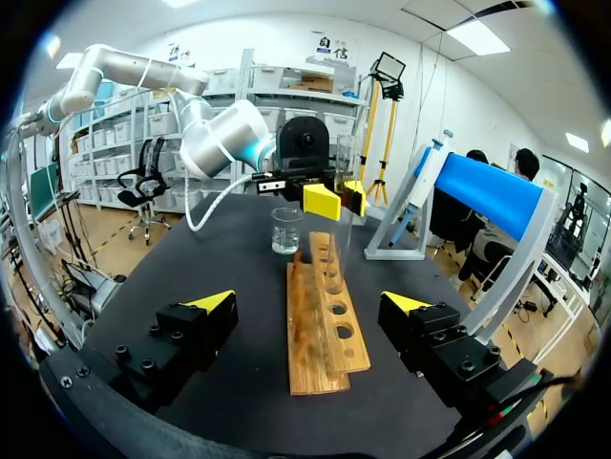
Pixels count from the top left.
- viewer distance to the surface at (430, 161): 27.1 centimetres
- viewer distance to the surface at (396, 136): 213.2 centimetres
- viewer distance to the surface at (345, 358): 14.5 centimetres
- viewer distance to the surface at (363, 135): 167.8 centimetres
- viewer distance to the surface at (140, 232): 159.3 centimetres
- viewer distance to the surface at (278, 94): 156.6 centimetres
